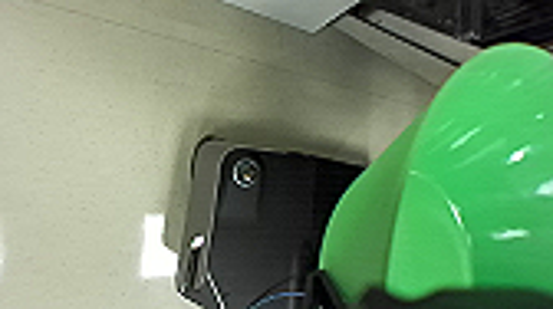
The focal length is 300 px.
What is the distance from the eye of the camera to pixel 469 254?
20.3 centimetres

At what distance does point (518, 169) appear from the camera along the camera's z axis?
19.3 cm

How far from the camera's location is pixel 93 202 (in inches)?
30.02

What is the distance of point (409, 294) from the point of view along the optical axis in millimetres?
180

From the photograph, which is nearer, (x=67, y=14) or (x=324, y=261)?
(x=324, y=261)

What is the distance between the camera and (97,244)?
0.763 m

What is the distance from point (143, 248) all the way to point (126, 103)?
389 mm

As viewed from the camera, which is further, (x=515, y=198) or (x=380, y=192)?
(x=515, y=198)

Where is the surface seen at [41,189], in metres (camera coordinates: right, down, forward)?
(-0.570, 0.084, 0.724)

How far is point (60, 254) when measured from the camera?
0.735 meters

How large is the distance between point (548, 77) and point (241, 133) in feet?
2.577

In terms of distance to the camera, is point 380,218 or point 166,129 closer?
point 380,218

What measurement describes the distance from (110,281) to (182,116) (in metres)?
0.472

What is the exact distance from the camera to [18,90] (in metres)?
0.705

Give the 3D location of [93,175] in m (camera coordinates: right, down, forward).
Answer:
(-0.466, 0.055, 0.763)

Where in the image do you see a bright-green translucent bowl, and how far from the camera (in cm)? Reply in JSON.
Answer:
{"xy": [462, 189], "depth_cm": 20.5}

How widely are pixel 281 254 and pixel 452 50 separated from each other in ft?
1.592

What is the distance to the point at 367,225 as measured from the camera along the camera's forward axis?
0.478ft
